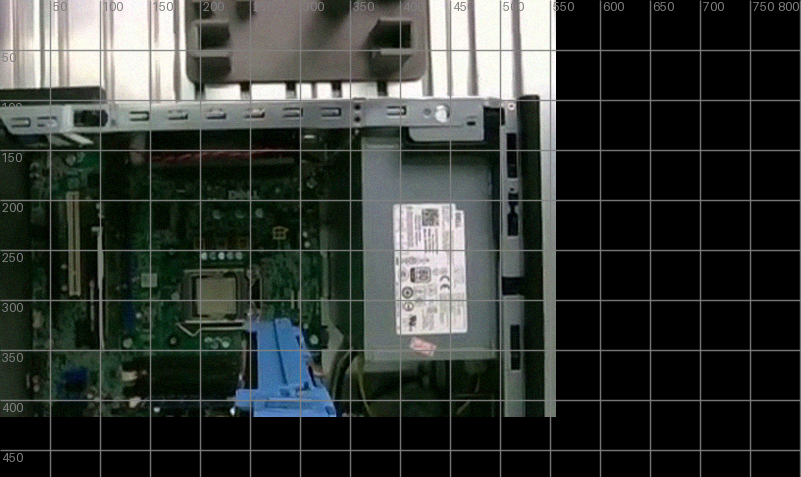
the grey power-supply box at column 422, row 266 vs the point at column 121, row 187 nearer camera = the grey power-supply box at column 422, row 266
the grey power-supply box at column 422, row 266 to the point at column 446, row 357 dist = 5.6 cm
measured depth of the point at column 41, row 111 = 32.4 cm
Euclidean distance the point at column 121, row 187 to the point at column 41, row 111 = 14.1 cm
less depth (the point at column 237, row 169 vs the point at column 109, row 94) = the point at column 237, row 169
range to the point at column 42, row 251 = 47.2 cm
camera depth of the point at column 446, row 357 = 34.6 cm
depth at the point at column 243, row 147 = 34.1 cm
